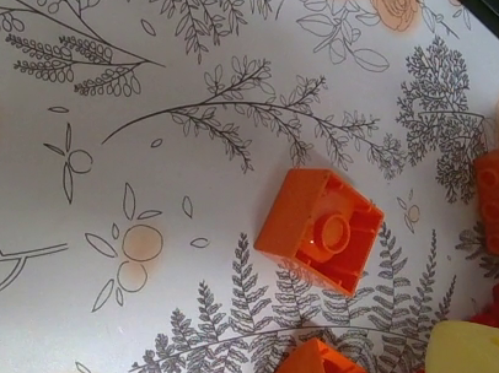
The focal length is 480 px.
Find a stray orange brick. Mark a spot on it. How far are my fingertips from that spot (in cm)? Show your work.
Where the fingertips would meet: pixel (199, 346), depth ≈ 9.4 cm
Stray orange brick: pixel (321, 228), depth ≈ 15.4 cm
Forward = object depth - fingertip depth = 15.4 - 9.4 = 6.0 cm
Right of the fingertips ≈ 4.1 cm
Down from the fingertips ≈ -1.6 cm
Distance = √(forward² + right² + down²) = √(6.0² + 4.1² + (-1.6)²) = 7.4 cm
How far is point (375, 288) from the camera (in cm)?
19.2
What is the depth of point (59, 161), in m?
0.129
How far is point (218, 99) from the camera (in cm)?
15.3
